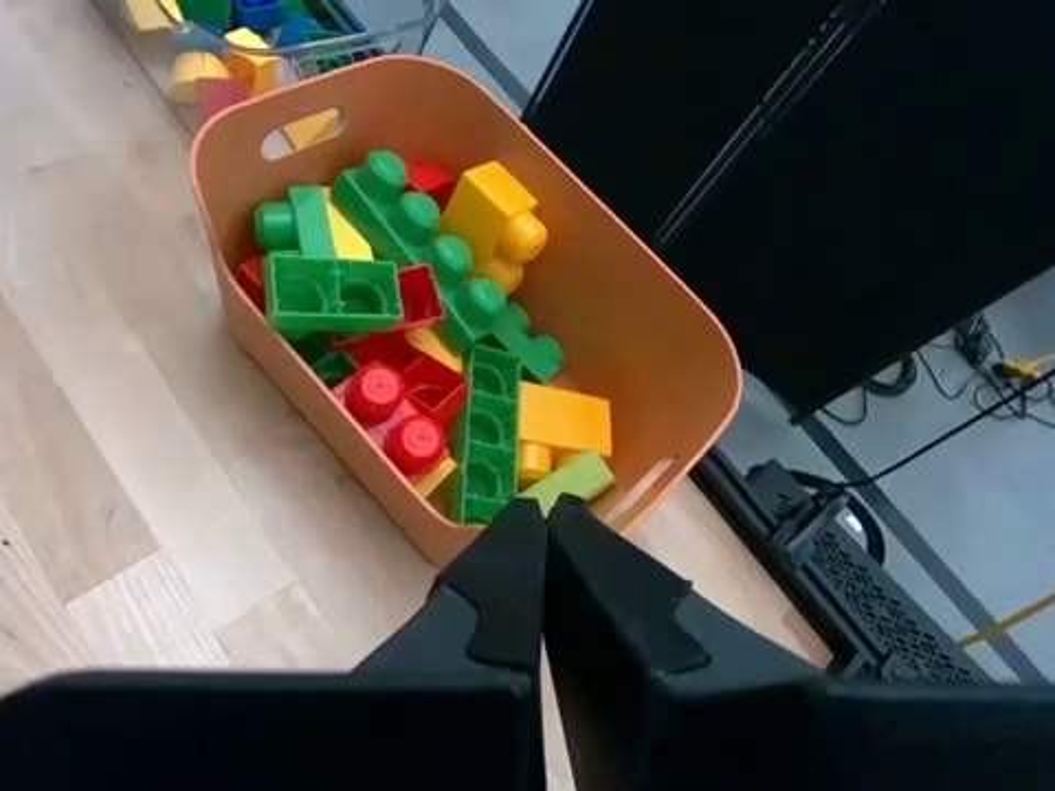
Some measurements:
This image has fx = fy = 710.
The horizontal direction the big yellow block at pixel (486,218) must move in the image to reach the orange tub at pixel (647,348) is right.
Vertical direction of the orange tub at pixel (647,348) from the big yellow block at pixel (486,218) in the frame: down
